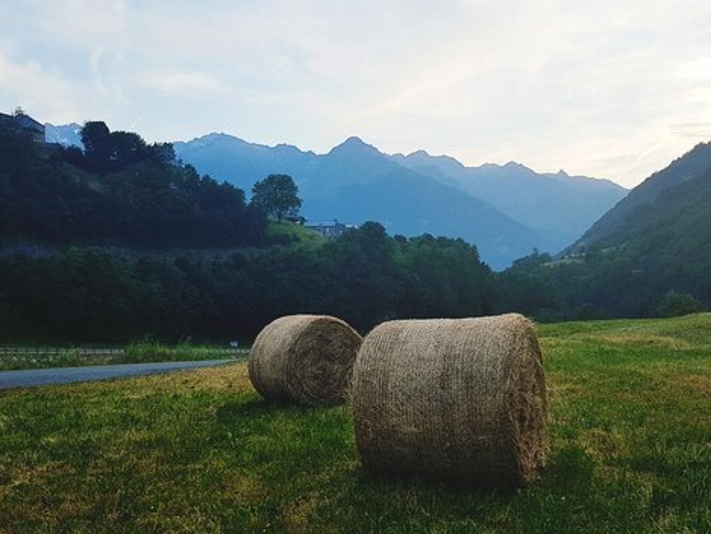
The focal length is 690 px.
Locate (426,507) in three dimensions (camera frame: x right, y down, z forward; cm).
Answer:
(90, 302, 868)

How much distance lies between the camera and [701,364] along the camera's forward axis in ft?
79.0

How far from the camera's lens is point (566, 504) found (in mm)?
8416

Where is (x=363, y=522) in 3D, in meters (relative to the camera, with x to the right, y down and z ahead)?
(0.09, 3.00, 8.15)

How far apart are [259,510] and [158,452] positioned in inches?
159

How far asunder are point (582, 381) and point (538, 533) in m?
13.3

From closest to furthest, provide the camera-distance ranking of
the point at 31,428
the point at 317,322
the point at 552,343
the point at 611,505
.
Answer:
the point at 611,505, the point at 31,428, the point at 317,322, the point at 552,343

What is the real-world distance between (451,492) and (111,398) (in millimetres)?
13858

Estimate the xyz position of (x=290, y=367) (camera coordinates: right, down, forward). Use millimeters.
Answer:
(-1615, 2511, 17315)

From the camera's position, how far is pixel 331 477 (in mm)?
10213

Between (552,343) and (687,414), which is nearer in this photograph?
(687,414)

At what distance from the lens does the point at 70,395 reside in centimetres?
2224

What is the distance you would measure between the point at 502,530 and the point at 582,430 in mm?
5801

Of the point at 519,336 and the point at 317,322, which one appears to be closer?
the point at 519,336

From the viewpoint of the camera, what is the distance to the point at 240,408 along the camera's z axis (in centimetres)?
1728

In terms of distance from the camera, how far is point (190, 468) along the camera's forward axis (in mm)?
11032

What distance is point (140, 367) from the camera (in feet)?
142

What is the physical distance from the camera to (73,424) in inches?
608

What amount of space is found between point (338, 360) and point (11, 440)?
313 inches

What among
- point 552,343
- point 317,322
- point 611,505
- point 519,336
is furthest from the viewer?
point 552,343

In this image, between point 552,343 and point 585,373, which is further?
point 552,343

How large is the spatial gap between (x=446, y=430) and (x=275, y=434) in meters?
4.86

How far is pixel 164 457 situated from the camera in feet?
38.8
